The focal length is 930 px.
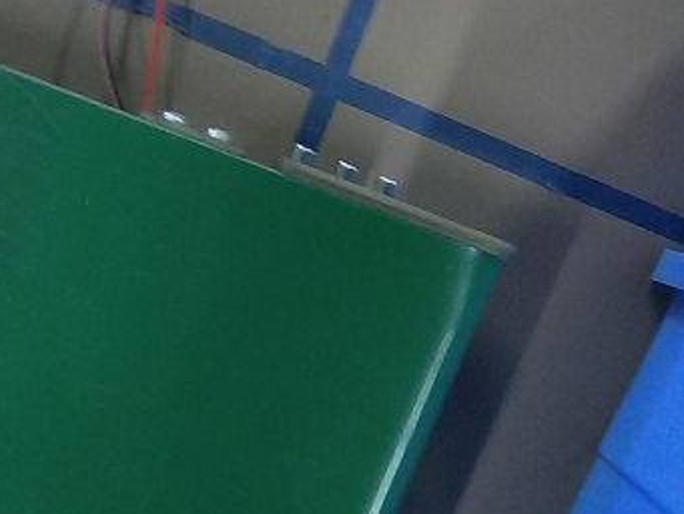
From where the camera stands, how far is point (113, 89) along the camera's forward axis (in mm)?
344

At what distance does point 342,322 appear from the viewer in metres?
0.294

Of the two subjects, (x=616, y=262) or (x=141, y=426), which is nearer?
(x=141, y=426)

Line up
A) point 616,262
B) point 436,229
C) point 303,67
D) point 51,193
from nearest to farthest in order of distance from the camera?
point 51,193, point 436,229, point 303,67, point 616,262

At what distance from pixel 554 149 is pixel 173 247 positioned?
0.164 meters

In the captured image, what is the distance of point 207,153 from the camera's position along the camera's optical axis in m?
0.281

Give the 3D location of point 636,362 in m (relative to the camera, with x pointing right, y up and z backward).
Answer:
(0.120, -0.043, -0.385)

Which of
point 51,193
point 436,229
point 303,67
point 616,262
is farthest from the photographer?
point 616,262

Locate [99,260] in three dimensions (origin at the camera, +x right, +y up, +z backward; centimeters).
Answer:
(-7.4, -0.1, -28.0)

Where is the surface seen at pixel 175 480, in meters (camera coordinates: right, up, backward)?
(-0.053, -0.071, -0.292)

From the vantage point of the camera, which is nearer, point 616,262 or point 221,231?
point 221,231

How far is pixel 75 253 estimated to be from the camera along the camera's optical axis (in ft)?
0.916

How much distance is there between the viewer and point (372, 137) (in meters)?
0.359

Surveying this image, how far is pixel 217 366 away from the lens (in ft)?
0.950

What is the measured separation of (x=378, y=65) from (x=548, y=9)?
0.222 feet

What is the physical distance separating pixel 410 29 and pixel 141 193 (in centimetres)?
13.2

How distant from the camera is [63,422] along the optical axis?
0.284 meters

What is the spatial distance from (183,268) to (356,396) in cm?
6.9

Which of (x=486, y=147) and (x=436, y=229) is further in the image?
(x=486, y=147)

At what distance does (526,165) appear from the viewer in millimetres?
369

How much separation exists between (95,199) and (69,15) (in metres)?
0.096

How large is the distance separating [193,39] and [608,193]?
17.1 cm

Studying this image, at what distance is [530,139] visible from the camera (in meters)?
0.368
